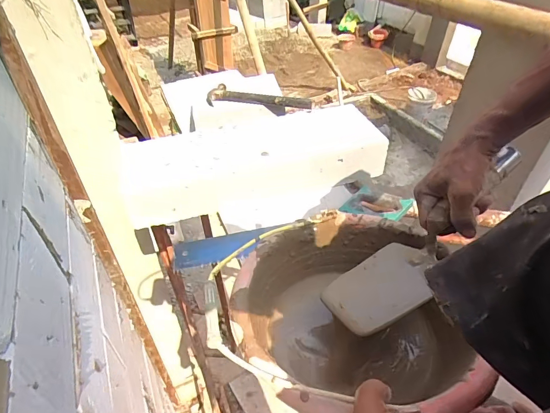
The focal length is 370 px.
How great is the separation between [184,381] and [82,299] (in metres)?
1.115

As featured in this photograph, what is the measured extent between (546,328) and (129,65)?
2.662 metres

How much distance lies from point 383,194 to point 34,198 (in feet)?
2.172

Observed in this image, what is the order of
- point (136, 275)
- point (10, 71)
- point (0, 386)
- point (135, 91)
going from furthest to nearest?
1. point (135, 91)
2. point (136, 275)
3. point (10, 71)
4. point (0, 386)

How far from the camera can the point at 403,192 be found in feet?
9.219

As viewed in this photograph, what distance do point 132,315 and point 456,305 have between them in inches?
45.04

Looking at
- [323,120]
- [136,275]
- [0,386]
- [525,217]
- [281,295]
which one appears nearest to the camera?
[525,217]

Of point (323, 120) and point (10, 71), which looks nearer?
point (10, 71)

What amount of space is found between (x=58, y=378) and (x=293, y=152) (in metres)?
0.565

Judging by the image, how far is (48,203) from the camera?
0.676 meters

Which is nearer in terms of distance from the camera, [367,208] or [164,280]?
[367,208]

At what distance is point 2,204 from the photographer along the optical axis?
46.9cm

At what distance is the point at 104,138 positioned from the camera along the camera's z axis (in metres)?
0.901

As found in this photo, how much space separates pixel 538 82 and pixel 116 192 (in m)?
0.964

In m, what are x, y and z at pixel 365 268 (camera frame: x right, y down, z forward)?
(0.112, 0.077, 0.460)

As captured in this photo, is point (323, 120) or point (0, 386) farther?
point (323, 120)

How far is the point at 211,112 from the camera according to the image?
3.174 feet

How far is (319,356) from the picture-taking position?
0.475m

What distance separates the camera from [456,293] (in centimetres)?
29.0

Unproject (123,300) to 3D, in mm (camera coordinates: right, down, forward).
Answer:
(-478, 296, 1152)

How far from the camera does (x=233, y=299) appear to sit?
430 mm

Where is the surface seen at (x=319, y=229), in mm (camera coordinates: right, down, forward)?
(62, 32, 517)

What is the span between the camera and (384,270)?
452 millimetres
